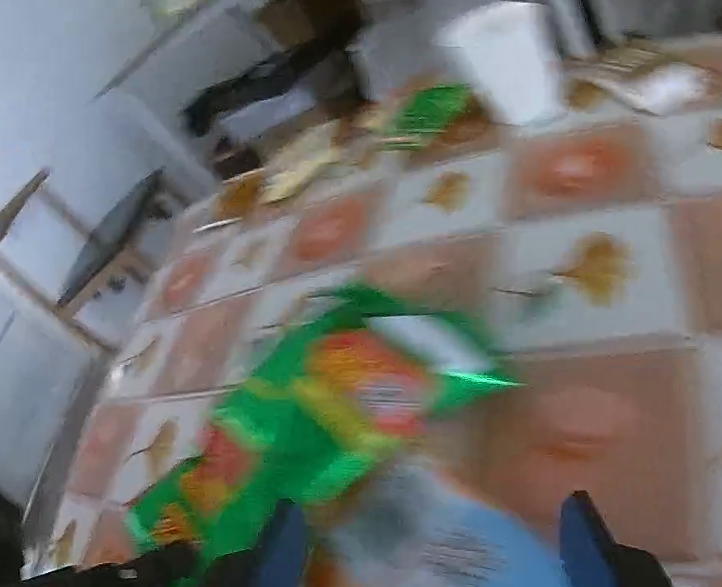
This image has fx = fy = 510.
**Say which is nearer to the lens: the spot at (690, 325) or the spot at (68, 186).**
The spot at (690, 325) is closer to the camera.

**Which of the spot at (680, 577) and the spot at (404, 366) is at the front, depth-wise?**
Should be the spot at (680, 577).

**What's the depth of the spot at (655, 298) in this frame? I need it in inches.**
8.2 inches, roughly.

